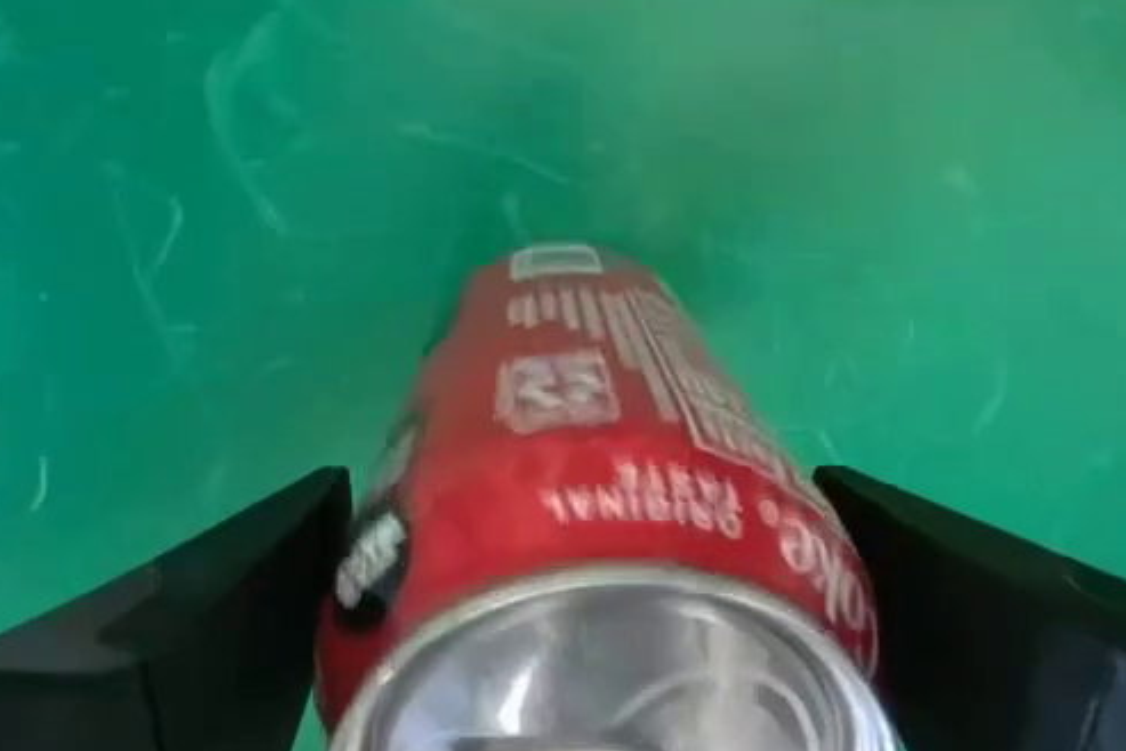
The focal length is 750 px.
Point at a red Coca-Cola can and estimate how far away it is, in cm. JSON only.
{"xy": [599, 542], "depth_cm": 6.8}
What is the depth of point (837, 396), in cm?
19.0
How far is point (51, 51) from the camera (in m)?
0.164
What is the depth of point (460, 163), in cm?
17.1
